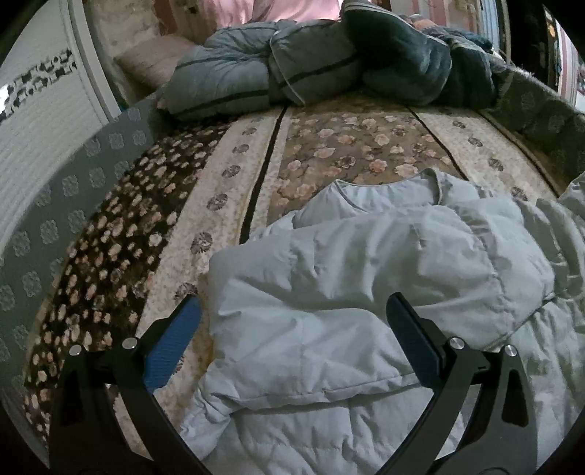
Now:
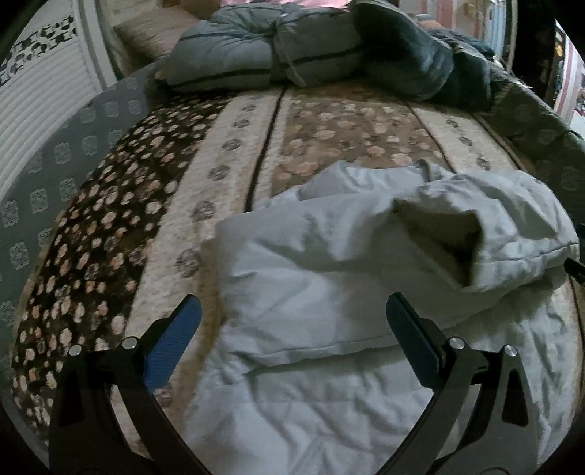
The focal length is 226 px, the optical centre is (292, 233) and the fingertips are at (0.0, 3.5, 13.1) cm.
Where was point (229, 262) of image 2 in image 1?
[218, 300]
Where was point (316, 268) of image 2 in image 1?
[303, 307]
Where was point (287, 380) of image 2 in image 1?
[273, 423]
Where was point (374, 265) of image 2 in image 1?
[367, 302]
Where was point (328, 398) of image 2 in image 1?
[315, 444]
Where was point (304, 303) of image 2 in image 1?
[287, 345]
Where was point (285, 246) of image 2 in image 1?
[271, 284]
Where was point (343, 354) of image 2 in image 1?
[329, 402]
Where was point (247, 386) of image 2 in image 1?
[232, 425]
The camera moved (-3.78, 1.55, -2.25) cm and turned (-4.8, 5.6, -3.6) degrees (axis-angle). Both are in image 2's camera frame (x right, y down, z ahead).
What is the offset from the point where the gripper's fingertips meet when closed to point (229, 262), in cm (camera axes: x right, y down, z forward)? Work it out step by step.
In image 1: (218, 300)
Lens distortion: too large to triangulate
Depth by eye ≈ 24.5 cm
Right of the camera ≈ -7.0 cm
Down from the camera ≈ 3.3 cm
Offset = (right, down, depth) - fingertips = (-7.0, 3.3, 24.5) - (0.0, 3.5, 13.1) = (-7.0, -0.2, 11.4) cm
Would closing now pinch that exact spot? no
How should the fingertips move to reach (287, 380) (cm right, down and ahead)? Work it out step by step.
In image 1: (273, 423)
Lens distortion: too large to triangulate
Depth by eye ≈ 18.0 cm
Right of the camera ≈ -0.4 cm
Down from the camera ≈ 13.8 cm
Offset = (right, down, depth) - fingertips = (-0.4, 13.8, 18.0) - (0.0, 3.5, 13.1) = (-0.4, 10.3, 4.9) cm
Would closing now pinch that exact spot? no
